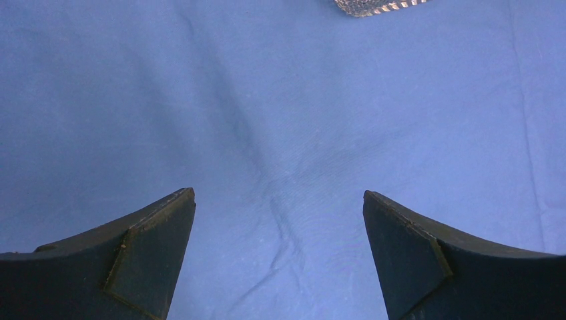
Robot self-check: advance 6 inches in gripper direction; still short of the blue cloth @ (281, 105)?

No

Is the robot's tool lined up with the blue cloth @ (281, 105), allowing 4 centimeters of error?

Yes

